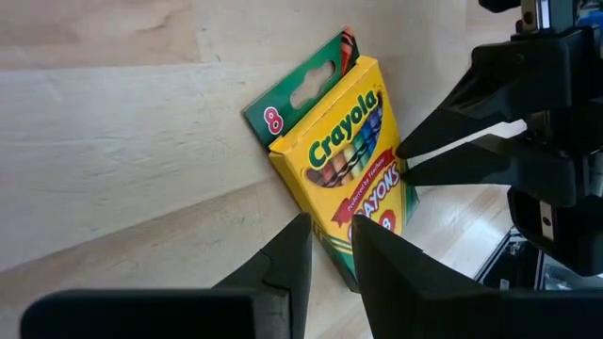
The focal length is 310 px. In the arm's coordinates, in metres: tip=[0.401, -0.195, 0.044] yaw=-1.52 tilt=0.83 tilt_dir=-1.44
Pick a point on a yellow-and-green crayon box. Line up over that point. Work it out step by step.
Yellow-and-green crayon box: at (340, 168)
Spot straight below the gripper: (279, 205)
Error right in the picture ≈ 0.026 m
Error up in the picture ≈ 0.013 m
Picture right, in the arm's axes = (cos(yaw), sin(yaw)) = (cos(-1.52), sin(-1.52)) = (0.051, -0.999)
Picture up, in the arm's axes = (-sin(yaw), cos(yaw)) = (0.999, 0.051)
Move = error right × picture right + error up × picture up = 0.026 × (0.051, -0.999) + 0.013 × (0.999, 0.051) = (0.014, -0.025) m
Target = tip + move = (0.401, -0.195) + (0.014, -0.025) = (0.415, -0.220) m
Length of the move = √(0.014² + (-0.025)²) = 0.029 m
Lined up before the move (within 0.02 m)? 0.029 ≥ 0.02, so no
